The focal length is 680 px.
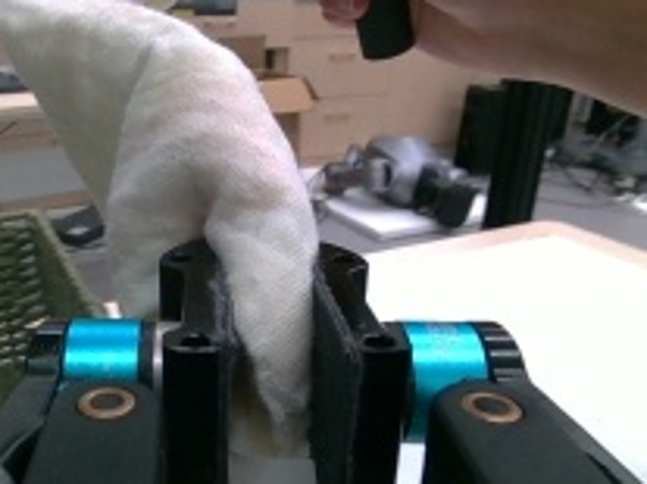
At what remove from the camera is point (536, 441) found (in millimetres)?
69

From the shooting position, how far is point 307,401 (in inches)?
3.73

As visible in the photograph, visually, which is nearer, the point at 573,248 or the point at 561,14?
the point at 561,14

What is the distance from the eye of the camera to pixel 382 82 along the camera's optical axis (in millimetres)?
3383

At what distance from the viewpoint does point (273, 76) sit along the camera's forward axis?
2880 millimetres

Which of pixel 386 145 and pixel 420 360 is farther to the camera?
pixel 386 145

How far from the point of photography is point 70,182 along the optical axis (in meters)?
2.040

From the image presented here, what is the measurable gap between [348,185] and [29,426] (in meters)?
2.967

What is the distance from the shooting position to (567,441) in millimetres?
69

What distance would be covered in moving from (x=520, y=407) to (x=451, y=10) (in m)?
0.238

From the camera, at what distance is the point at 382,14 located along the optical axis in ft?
1.001

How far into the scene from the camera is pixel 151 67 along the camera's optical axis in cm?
12.8

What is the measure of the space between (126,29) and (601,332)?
22.15 inches

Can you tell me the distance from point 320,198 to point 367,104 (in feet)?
2.224

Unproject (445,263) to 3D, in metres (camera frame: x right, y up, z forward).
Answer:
(0.120, -0.023, 0.731)

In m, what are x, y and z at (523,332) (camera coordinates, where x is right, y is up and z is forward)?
(0.161, -0.076, 0.603)

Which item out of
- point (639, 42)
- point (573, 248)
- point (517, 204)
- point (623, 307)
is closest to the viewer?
point (639, 42)
